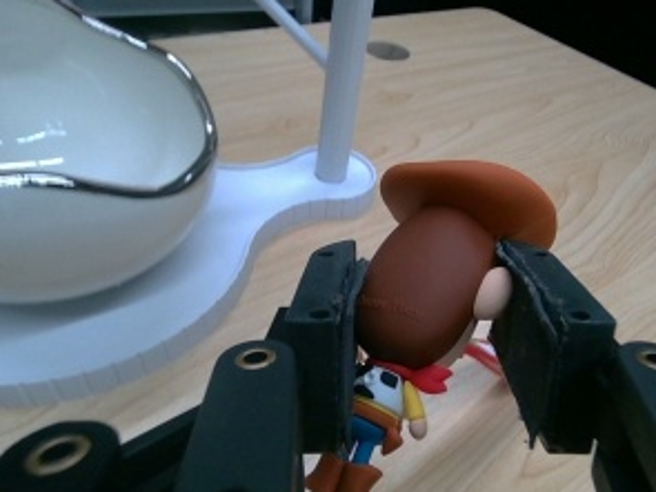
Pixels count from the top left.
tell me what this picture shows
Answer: a black gripper is around a toy cowboy figurine with a brown hat above a light wood table, next to a white stand with a glossy, silver-rimmed bowl-like container on it.
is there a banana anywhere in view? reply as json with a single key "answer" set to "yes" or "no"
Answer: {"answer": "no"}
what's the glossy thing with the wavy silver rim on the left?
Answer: it's a rounded, cream-white bowl-like container.
Point x=176, y=119 further away than point x=138, y=32?
Answer: No
Find the real distance, not the image one, between the small brown-hatted cowboy figurine at x=432, y=288 and point x=50, y=355.
Answer: Approximately 17.5 centimetres.
What's the distance to the small brown-hatted cowboy figurine at x=432, y=288 from the camera position?
Answer: Around 9.1 centimetres.
